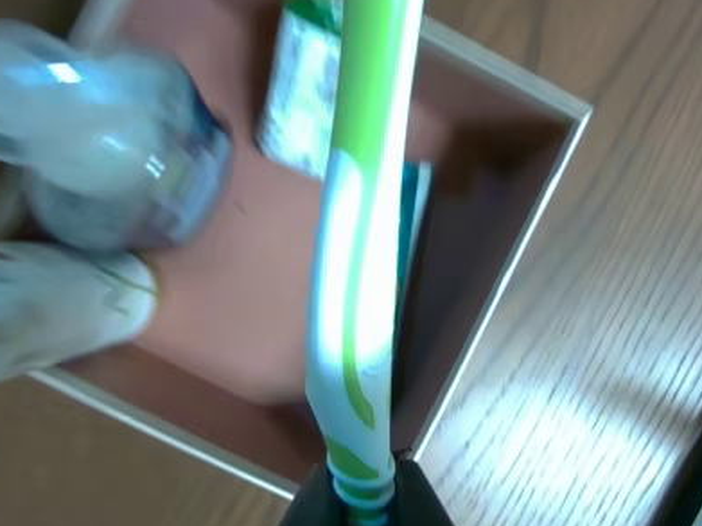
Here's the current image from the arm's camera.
Quick one: depth of the spot at pixel column 4, row 424 in m?
~0.317 m
Give me the range from the camera to the spot at pixel column 428, row 313. Report lengths in m.
~0.319 m
Distance of the spot at pixel column 654, row 349 from the lens in m?
~0.325 m
